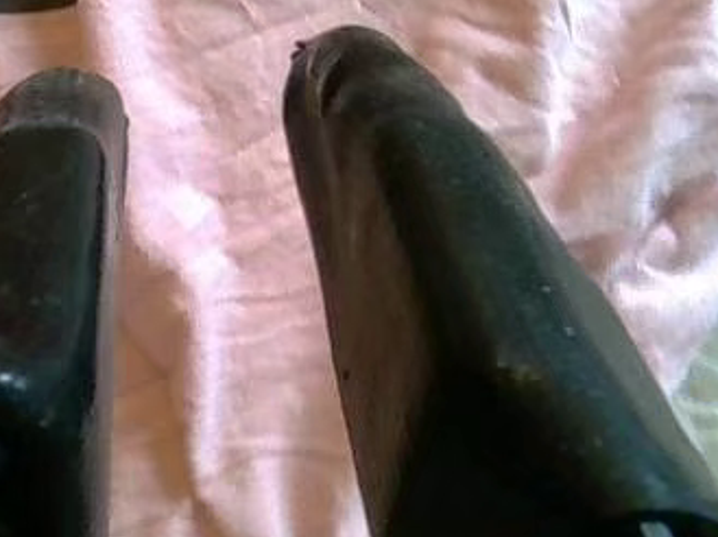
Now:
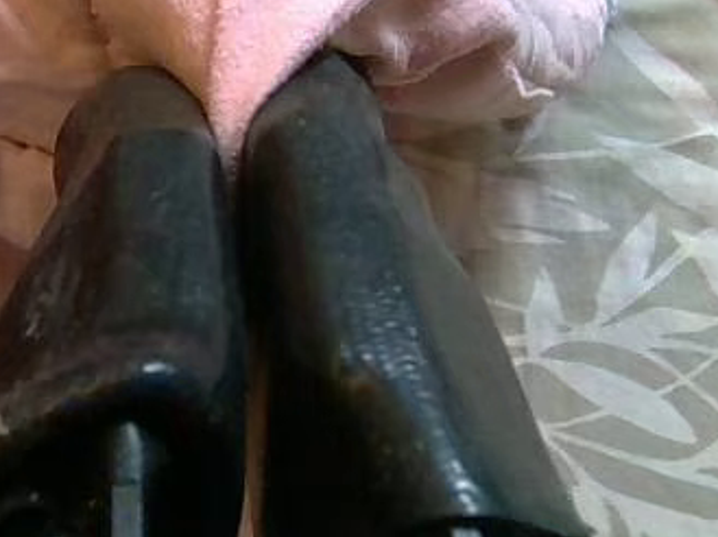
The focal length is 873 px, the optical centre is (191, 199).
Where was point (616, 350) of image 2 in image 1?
out of view
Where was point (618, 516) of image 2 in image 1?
out of view
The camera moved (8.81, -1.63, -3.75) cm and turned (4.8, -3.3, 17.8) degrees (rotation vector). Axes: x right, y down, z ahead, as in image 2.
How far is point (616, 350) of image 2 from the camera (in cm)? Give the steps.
Match in image 1: out of view, so can't triangulate
Depth ~ 27.9 cm
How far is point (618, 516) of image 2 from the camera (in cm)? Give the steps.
Match in image 1: out of view, so can't triangulate
Depth ~ 26.1 cm
